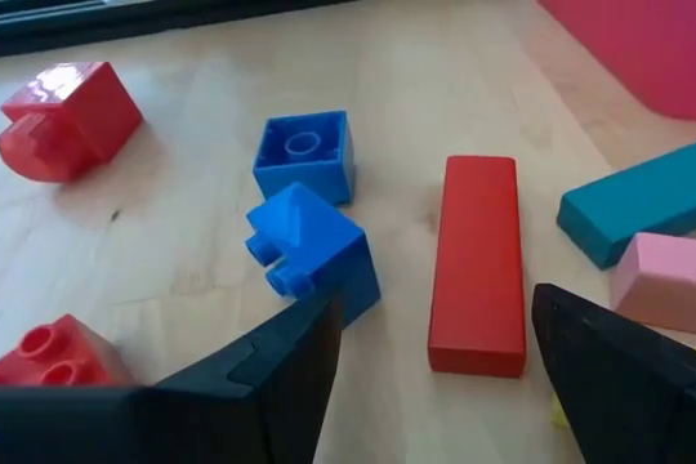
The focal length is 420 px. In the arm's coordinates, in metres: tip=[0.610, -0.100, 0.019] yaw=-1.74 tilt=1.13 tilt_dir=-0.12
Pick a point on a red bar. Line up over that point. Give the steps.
Red bar: pixel (477, 262)
Going straight down, the gripper lands at: (437, 314)
Error right in the picture: about 0.012 m
Error up in the picture: about 0.016 m
Picture right, in the arm's axes = (cos(yaw), sin(yaw)) = (cos(-1.74), sin(-1.74)) = (-0.168, -0.986)
Picture up, in the arm's axes = (-sin(yaw), cos(yaw)) = (0.986, -0.168)
Move = error right * picture right + error up * picture up = 0.012 * (-0.168, -0.986) + 0.016 * (0.986, -0.168) = (0.014, -0.015) m
Goal = tip + move = (0.610, -0.100) + (0.014, -0.015) = (0.624, -0.115) m
Distance to move = sqrt(0.014^2 + (-0.015)^2) = 0.021 m
Lined up already (within 0.02 m)? 0.021 >= 0.02, so no
